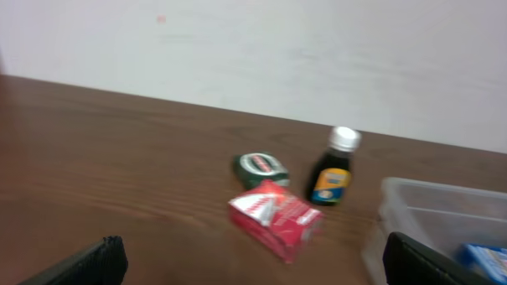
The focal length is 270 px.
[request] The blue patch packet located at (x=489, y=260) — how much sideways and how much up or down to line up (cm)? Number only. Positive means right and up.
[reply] 26.3, -16.4
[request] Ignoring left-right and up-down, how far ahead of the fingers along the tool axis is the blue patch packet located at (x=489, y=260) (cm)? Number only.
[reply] 14.2
